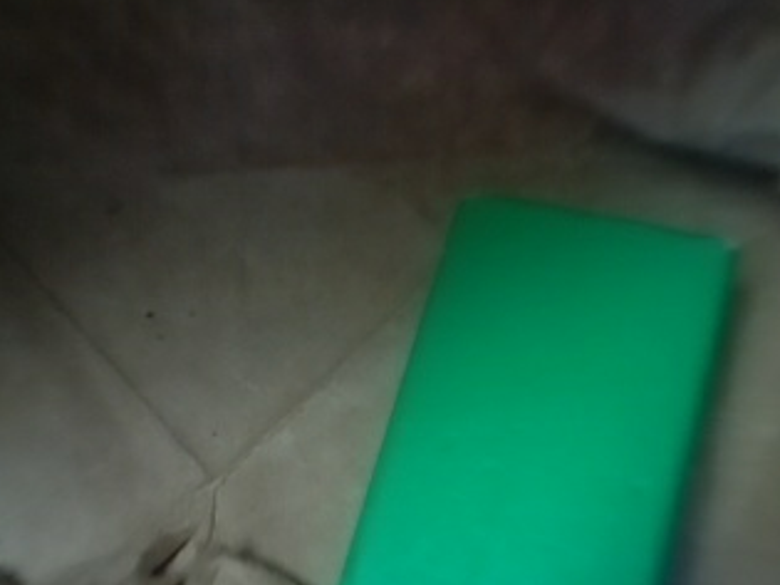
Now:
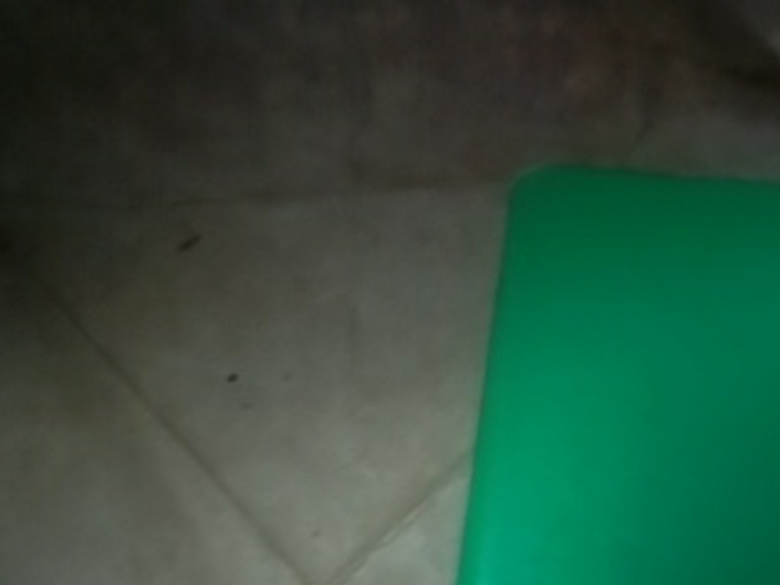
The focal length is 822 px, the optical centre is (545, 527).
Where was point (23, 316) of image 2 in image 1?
out of view
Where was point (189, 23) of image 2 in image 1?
[107, 38]
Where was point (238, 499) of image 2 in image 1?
[154, 407]
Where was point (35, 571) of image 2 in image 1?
[3, 461]
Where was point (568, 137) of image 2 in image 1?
[405, 126]
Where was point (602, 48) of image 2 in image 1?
[429, 56]
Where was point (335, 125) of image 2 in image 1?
[224, 116]
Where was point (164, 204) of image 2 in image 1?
[93, 178]
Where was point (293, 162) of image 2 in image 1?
[192, 145]
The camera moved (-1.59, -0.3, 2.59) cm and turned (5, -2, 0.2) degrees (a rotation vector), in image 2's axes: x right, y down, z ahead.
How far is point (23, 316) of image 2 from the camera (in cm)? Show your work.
Match in image 1: out of view, so can't triangulate
Depth ≈ 7.5 cm
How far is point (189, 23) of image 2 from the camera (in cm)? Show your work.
Match in image 1: (107, 38)
Lens distortion: too large to triangulate
Depth ≈ 7.1 cm
